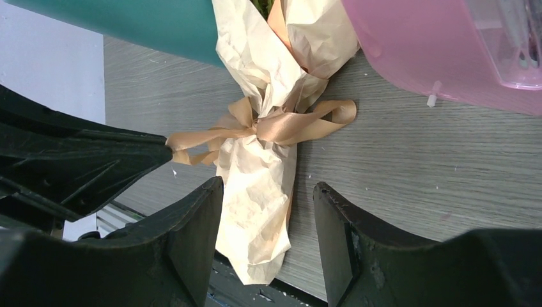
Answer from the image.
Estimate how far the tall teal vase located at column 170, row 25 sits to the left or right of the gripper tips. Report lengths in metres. 0.090 m left
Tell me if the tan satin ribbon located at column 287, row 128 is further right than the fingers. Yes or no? Yes
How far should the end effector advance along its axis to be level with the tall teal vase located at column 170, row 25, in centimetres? 16.6 cm
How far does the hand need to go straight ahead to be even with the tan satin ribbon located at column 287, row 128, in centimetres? 7.0 cm
